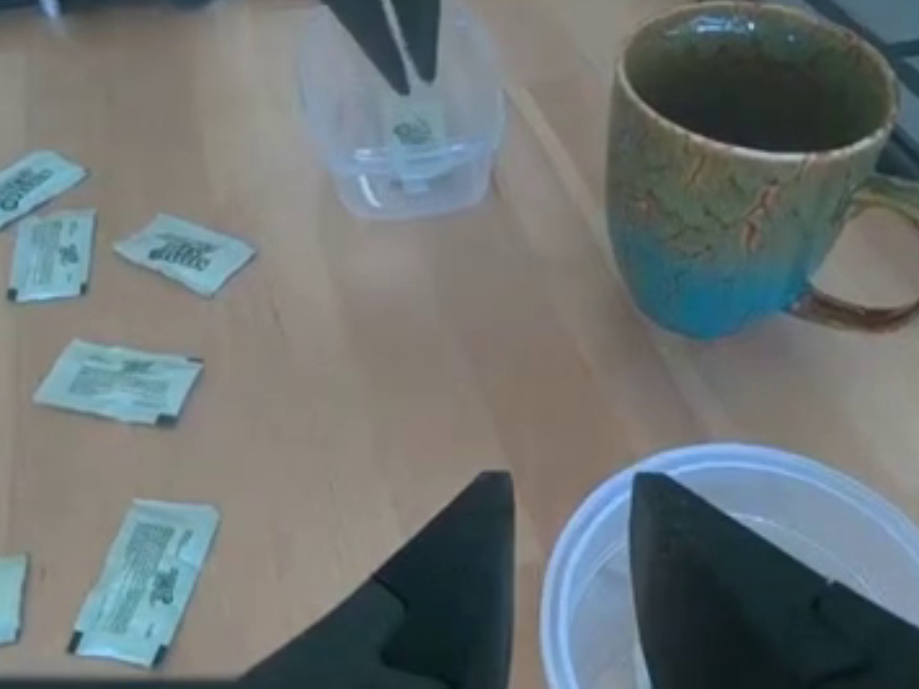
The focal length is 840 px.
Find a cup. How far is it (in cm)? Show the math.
Pixel: (755, 89)
Opposite edges: (780, 9), (789, 311)
Size in pixels = sqrt((789 - 780)**2 + (311 - 9)**2) = 302 px
Real size ~ 11.9 cm
Depth = focal length * real size / size in pixels = 840 * 11.9 / 302 = 33.1 cm
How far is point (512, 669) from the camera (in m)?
0.280
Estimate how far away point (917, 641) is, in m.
0.065
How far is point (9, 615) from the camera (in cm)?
28.9
